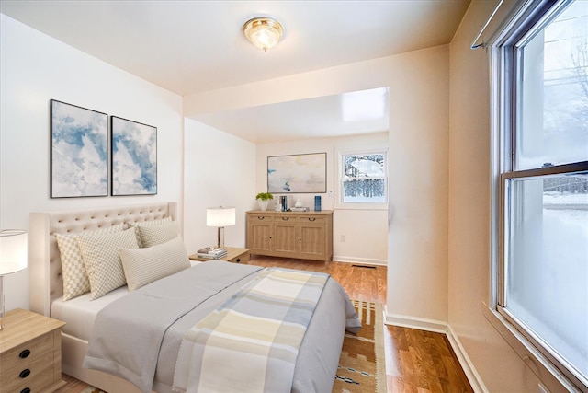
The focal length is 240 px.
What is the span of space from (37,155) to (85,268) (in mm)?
940

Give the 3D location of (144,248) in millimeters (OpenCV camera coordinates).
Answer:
(-1312, 452, 2105)

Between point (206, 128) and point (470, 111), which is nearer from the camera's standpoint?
point (470, 111)

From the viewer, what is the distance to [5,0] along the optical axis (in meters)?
1.54

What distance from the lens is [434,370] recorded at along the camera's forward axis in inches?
65.3

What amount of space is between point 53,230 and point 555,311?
9.81 feet

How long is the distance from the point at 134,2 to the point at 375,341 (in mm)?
3039

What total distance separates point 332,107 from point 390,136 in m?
0.85

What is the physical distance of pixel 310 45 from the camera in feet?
6.70

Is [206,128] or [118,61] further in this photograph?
[206,128]

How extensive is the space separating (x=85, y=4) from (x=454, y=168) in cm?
287

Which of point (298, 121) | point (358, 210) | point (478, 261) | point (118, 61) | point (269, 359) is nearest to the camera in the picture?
point (269, 359)

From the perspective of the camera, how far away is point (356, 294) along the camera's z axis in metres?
2.96

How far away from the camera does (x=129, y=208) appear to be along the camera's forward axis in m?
2.42

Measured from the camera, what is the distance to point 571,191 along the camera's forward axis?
0.88 metres

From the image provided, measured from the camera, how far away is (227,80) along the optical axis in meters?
2.70

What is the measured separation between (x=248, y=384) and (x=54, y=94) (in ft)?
8.30

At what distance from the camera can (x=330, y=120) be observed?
3.31m

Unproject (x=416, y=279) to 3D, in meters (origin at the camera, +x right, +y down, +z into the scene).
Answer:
(1.11, 0.75, 2.18)

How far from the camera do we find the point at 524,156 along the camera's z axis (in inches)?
46.6

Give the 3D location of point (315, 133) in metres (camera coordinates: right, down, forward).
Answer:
(0.37, -1.08, 4.14)

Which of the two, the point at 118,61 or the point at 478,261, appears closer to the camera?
the point at 478,261

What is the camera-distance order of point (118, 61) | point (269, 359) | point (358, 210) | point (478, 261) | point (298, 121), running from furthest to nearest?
point (358, 210), point (298, 121), point (118, 61), point (478, 261), point (269, 359)
